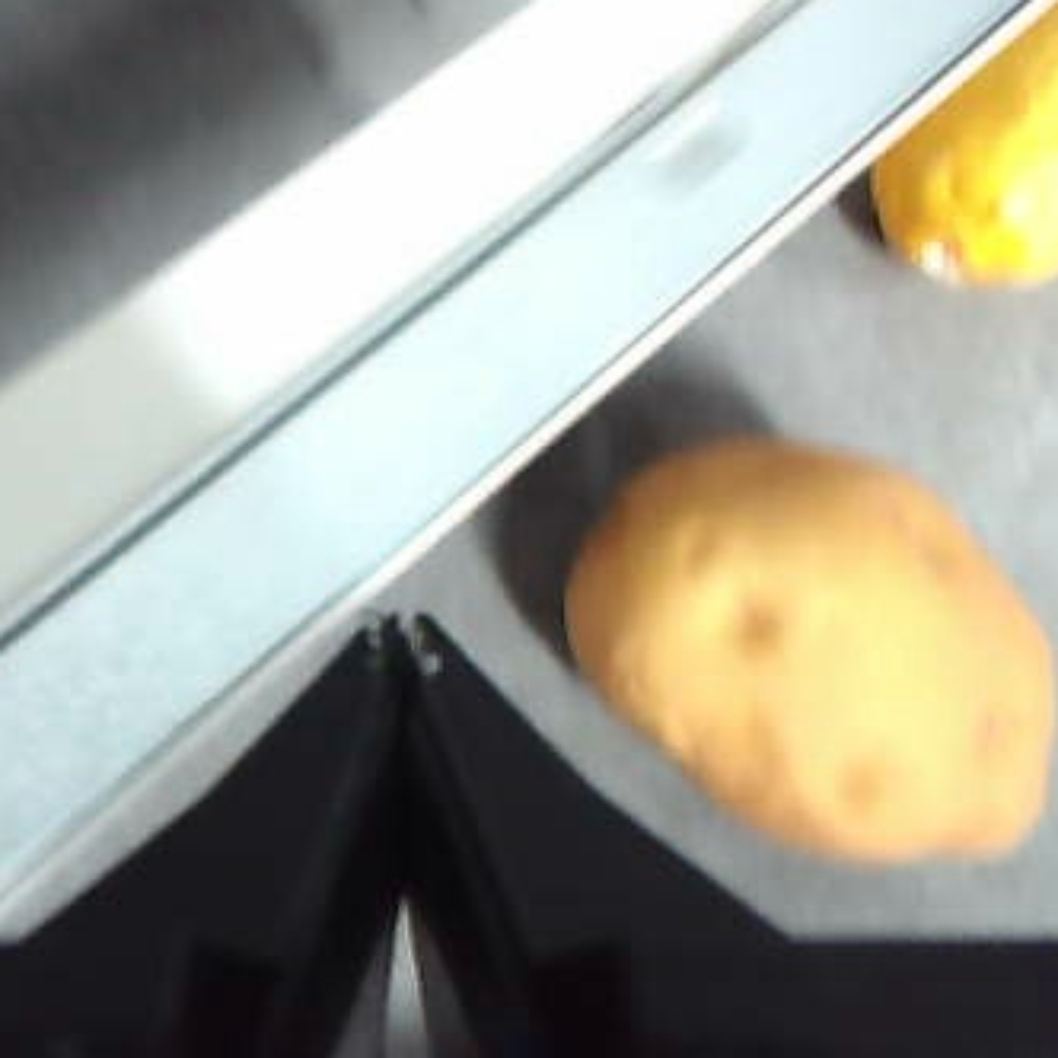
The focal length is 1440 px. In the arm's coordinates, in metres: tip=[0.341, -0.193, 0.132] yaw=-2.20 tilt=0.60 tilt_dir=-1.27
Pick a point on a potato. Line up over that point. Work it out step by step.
Potato: pixel (817, 642)
Spot straight below the gripper: (184, 651)
Offset right in the image ≈ 0.100 m
Offset up in the image ≈ -0.001 m
Image right, in the arm's axes = (cos(yaw), sin(yaw)) = (cos(-2.20), sin(-2.20)) = (-0.589, -0.808)
Image up, in the arm's axes = (-sin(yaw), cos(yaw)) = (0.808, -0.589)
Move = offset right × image right + offset up × image up = 0.100 × (-0.589, -0.808) + (-0.001) × (0.808, -0.589) = (-0.060, -0.080) m
Target = tip + move = (0.341, -0.193) + (-0.060, -0.080) = (0.281, -0.273) m
Length of the move = √((-0.060)² + (-0.080)²) = 0.100 m
Lined up before the move (within 0.02 m)? 0.100 ≥ 0.02, so no
